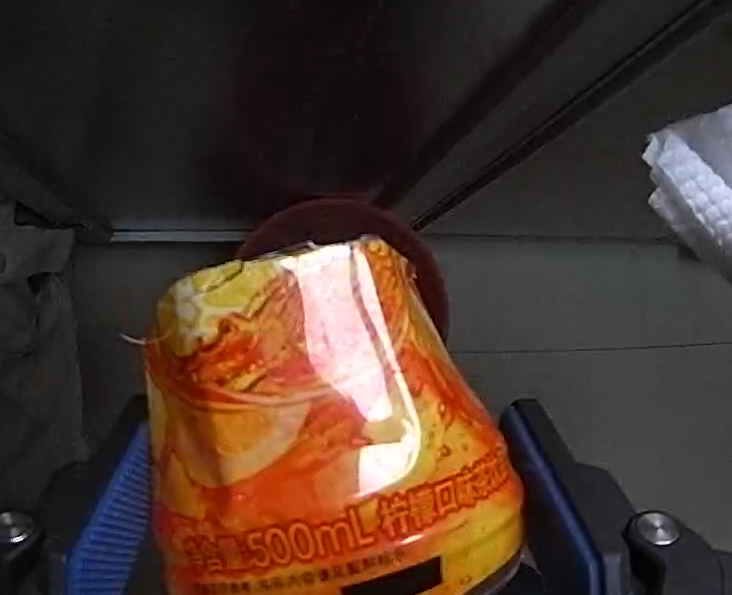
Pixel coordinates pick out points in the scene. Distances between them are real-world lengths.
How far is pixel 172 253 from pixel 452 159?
1.337ft

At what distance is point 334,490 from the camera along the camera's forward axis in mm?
84

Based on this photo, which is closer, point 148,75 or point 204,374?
point 204,374

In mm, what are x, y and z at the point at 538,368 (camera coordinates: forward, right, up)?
(869, 254, -106)

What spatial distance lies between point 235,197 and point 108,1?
0.34 m

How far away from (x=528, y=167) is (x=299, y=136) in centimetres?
19.5

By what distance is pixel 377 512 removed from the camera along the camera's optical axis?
0.08 metres

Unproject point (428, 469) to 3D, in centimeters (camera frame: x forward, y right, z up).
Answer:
(8.6, 0.9, -2.5)

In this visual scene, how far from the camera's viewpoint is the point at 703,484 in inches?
37.47

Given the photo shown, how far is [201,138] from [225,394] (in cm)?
30.5

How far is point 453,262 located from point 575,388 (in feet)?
0.90

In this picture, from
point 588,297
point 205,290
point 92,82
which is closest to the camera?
point 205,290

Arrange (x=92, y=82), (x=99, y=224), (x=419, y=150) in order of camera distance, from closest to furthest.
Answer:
(x=92, y=82) < (x=419, y=150) < (x=99, y=224)

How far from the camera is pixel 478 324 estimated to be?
84.9cm

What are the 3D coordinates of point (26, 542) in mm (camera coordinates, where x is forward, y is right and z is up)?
(68, -45, -34)

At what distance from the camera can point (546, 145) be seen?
397 millimetres

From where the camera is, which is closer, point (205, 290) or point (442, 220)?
point (205, 290)

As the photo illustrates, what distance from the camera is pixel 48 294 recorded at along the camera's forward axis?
58.0cm

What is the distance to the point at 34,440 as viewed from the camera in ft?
1.76

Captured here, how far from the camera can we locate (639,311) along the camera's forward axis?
93.1 centimetres

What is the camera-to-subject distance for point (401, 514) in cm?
8.2

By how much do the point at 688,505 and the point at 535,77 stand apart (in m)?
0.96

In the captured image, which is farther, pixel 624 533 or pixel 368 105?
pixel 368 105
